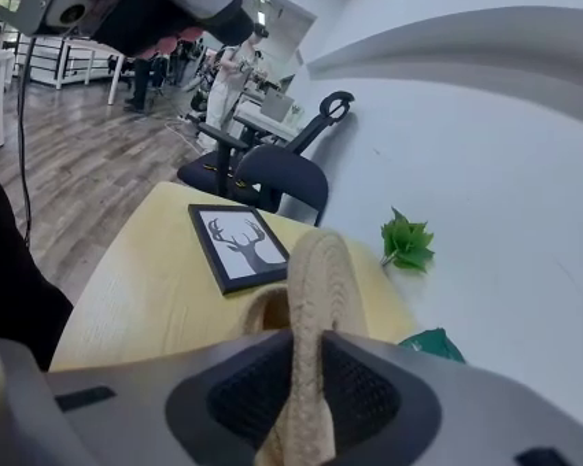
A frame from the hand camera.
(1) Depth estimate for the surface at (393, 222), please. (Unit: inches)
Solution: 23.0 inches from the camera.
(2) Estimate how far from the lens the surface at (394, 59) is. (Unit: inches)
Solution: It's 31.9 inches away.
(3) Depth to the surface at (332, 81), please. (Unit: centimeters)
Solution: I'd say 155.7 centimeters.
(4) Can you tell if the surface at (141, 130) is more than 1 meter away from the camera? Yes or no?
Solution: Yes
